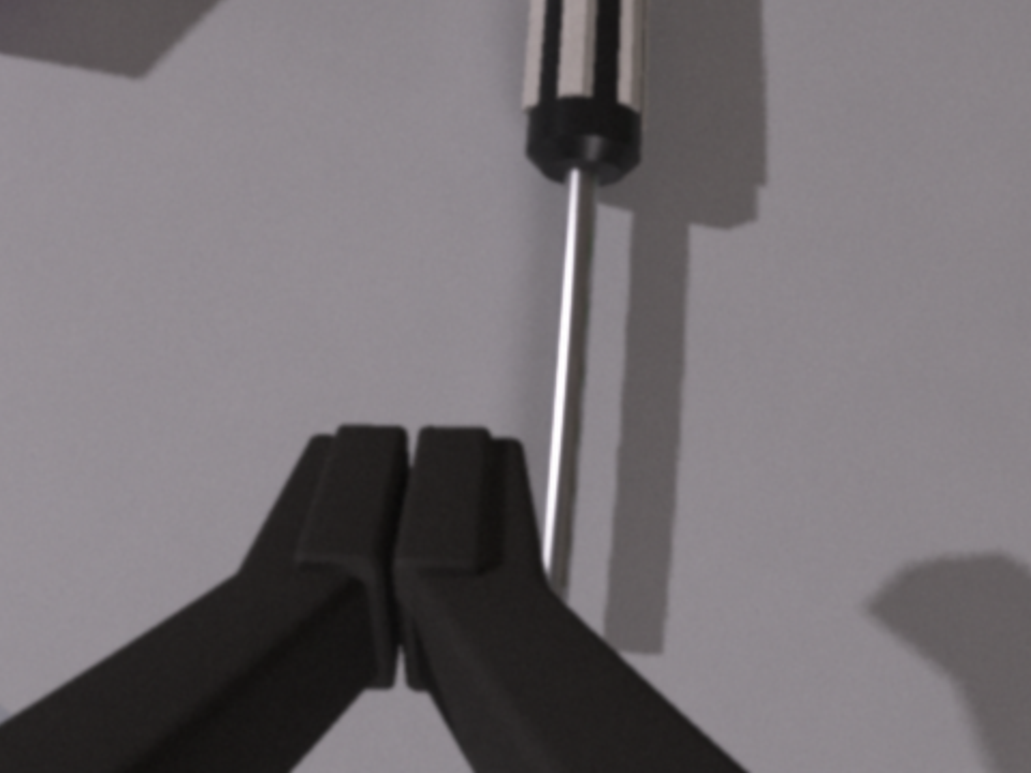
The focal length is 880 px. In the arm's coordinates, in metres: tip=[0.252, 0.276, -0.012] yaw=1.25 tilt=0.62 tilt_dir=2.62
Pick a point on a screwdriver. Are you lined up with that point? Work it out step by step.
Screwdriver: pixel (583, 134)
Where the gripper would land if it went straight down: (406, 479)
Offset right in the picture ≈ 0.026 m
Offset up in the picture ≈ 0.055 m
Picture right, in the arm's axes = (cos(yaw), sin(yaw)) = (cos(1.25), sin(1.25)) = (0.315, 0.949)
Picture up, in the arm's axes = (-sin(yaw), cos(yaw)) = (-0.949, 0.315)
Move = offset right · picture right + offset up · picture up = 0.026 · (0.315, 0.949) + 0.055 · (-0.949, 0.315) = (-0.044, 0.042) m
New position = tip + move = (0.252, 0.276) + (-0.044, 0.042) = (0.208, 0.318) m
Length of the move = √((-0.044)² + 0.042²) = 0.061 m
Lined up (within 0.02 m)? 0.061 ≥ 0.02, so no
